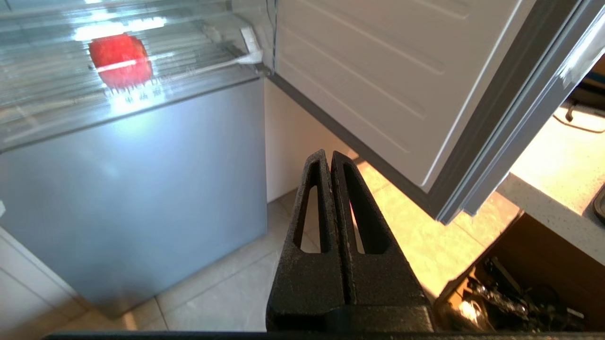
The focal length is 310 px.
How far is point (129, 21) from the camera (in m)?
0.64
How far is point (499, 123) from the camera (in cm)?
31.1
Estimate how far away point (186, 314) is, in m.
1.06
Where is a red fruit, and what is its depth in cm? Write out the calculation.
Position in the image: (120, 56)
Endpoints: (96, 68), (146, 52)
Apparent size = √((146 − 96)² + (68 − 52)²) = 52 px
Actual size ≈ 7.1 cm
Distance from the camera = focal length × actual size ÷ apparent size = 310 × 7.1 ÷ 52 = 42.3 cm
